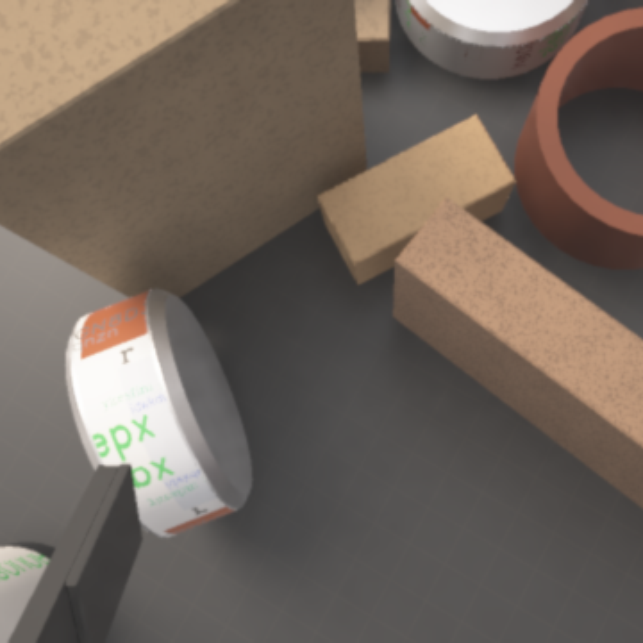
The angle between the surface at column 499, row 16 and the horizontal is 0 deg.
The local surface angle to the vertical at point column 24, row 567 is 0 deg.
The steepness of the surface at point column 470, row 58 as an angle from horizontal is 90 deg.
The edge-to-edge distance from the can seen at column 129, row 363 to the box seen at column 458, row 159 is 65 millimetres.
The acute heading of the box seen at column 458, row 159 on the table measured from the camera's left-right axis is 27 deg.
